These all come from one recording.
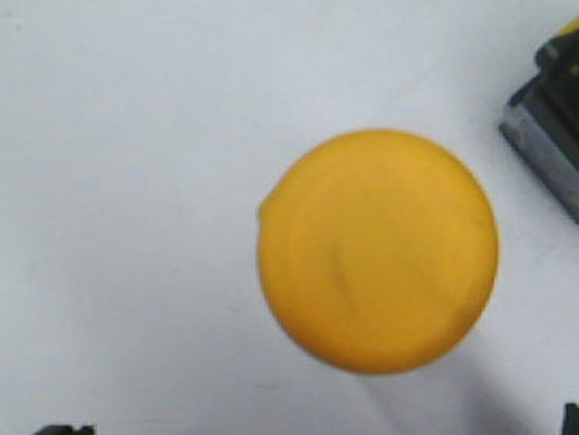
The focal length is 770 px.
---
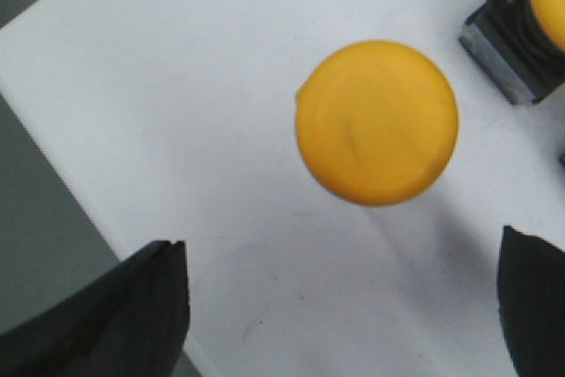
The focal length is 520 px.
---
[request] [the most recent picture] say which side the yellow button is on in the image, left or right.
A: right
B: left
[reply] A
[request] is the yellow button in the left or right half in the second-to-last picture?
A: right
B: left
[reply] A
